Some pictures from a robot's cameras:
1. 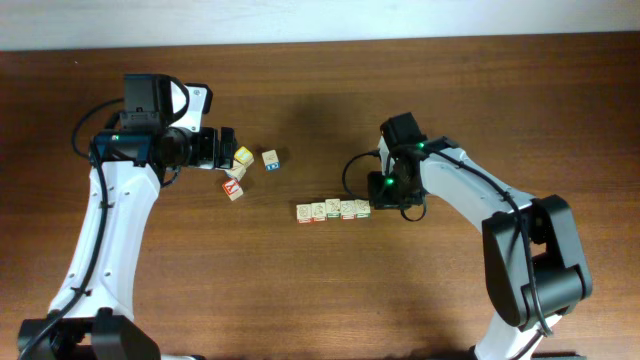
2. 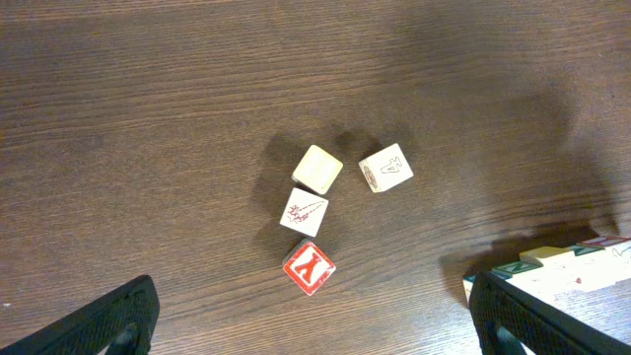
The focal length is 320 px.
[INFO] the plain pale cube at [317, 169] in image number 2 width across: 1.2in
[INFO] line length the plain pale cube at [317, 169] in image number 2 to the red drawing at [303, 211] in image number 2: 1.4in
